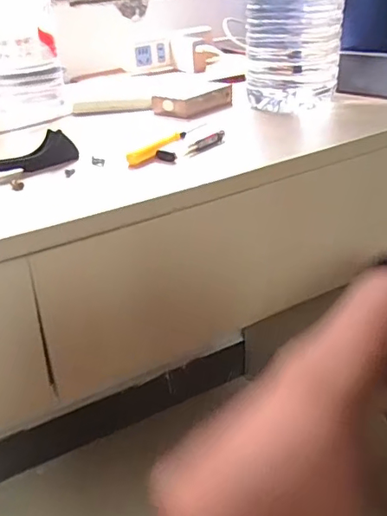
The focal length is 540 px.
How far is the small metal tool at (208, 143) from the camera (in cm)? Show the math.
Opposite edges: (186, 151), (225, 135)
Physical span parallel to the image plane ≈ 4.1 cm
Span in the image = √((225 - 186)² + (151 - 135)²) = 42 px
Distance from the camera = focal length · physical span / span in the image = 540 · 4.1 / 42 = 52.7 cm
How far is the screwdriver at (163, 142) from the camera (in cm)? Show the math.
Opposite edges: (126, 162), (198, 128)
Physical span parallel to the image plane ≈ 7.7 cm
Span in the image = √((198 - 126)² + (162 - 128)²) = 80 px
Distance from the camera = focal length · physical span / span in the image = 540 · 7.7 / 80 = 52.0 cm
